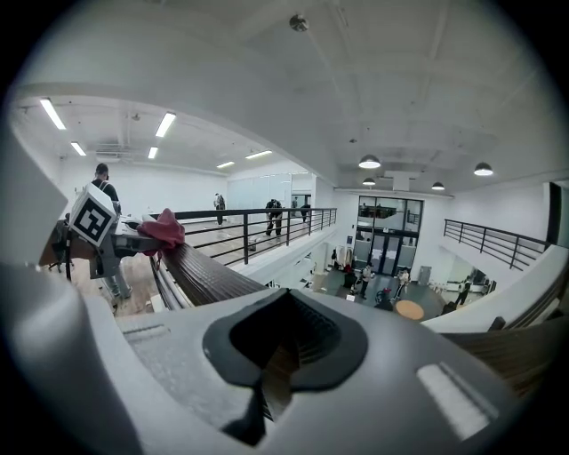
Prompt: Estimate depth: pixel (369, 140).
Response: 12.2 feet

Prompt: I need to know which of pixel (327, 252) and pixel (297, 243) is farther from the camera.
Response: pixel (327, 252)

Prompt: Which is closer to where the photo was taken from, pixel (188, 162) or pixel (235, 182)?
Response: pixel (188, 162)

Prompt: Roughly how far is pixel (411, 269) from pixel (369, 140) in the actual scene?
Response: 22.7 feet

